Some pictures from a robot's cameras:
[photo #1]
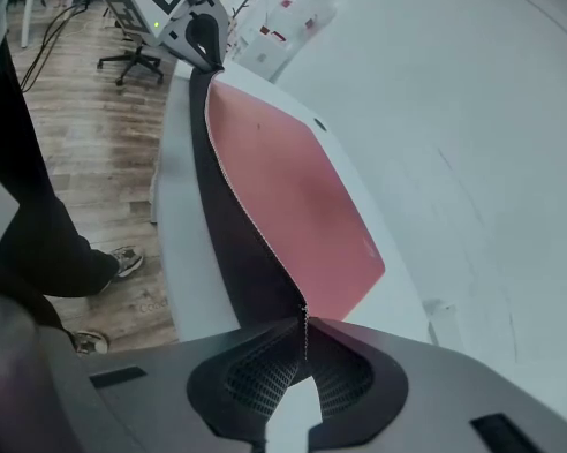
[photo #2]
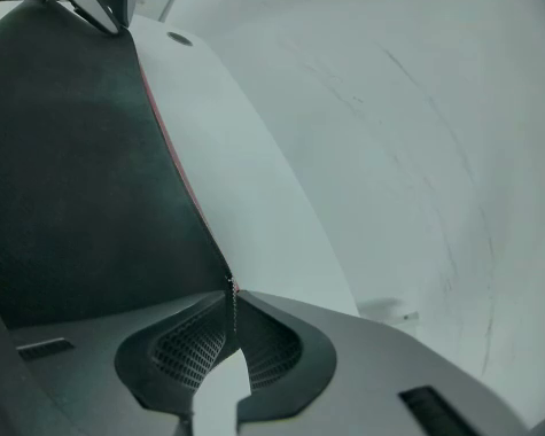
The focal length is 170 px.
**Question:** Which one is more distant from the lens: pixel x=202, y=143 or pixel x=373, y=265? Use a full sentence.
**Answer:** From the camera's viewpoint, the farther of pixel x=202, y=143 and pixel x=373, y=265 is pixel x=373, y=265.

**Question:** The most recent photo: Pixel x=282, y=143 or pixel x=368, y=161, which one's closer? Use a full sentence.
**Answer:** Between pixel x=368, y=161 and pixel x=282, y=143, the one closer to the camera is pixel x=368, y=161.

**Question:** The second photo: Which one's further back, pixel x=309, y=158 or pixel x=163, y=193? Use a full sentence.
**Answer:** In terms of distance to the camera, between pixel x=309, y=158 and pixel x=163, y=193 the larger belongs to pixel x=309, y=158.

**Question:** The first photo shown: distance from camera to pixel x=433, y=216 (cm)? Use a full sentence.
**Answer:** The range from the camera to pixel x=433, y=216 is 52.0 centimetres.

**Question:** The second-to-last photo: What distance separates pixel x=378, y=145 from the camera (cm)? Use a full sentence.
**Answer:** Pixel x=378, y=145 sits 64.6 centimetres from the camera.

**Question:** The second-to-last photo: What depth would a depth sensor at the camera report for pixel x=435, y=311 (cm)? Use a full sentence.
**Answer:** The z-distance from the camera to pixel x=435, y=311 is 48.9 centimetres.

